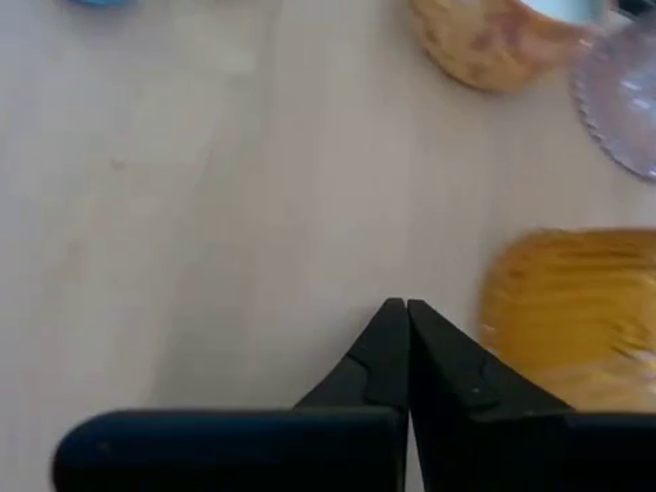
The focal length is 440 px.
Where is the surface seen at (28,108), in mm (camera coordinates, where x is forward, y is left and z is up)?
(245, 156, 72)

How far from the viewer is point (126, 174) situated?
0.818ft

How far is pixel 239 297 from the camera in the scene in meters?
0.247

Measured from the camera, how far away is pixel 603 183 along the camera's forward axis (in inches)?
6.15

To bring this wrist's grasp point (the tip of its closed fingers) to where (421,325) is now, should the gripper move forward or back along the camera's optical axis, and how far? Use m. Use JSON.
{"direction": "back", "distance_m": 0.021}

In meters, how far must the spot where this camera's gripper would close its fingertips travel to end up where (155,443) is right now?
0.080

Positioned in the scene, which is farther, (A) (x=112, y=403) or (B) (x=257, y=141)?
(B) (x=257, y=141)

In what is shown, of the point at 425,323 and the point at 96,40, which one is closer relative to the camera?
the point at 425,323

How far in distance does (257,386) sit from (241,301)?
4.6 cm

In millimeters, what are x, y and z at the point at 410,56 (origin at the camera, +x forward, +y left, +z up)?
(147, -28, 64)

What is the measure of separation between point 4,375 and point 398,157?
0.642ft

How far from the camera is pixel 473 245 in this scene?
136 mm

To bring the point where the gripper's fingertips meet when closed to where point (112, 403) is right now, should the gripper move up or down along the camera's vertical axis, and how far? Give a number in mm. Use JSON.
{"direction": "down", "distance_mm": 55}

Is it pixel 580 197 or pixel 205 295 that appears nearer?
pixel 580 197

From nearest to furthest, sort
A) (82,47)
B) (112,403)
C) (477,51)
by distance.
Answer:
(477,51)
(112,403)
(82,47)

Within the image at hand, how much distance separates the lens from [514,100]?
15.3 cm

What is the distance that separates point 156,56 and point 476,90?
20.9 centimetres

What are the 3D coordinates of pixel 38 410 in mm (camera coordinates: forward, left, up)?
(206, 126, -73)

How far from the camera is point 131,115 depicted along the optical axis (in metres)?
0.260

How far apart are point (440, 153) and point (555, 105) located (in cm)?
5.5

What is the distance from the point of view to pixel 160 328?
23.0cm

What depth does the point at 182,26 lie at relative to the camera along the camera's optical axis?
0.289m

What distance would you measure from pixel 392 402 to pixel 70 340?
0.672ft

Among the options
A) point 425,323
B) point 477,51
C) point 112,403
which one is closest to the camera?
point 425,323

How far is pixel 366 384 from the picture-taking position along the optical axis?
0.212ft

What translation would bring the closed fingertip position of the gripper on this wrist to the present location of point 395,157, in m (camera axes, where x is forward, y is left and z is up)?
(0.034, -0.002, 0.046)
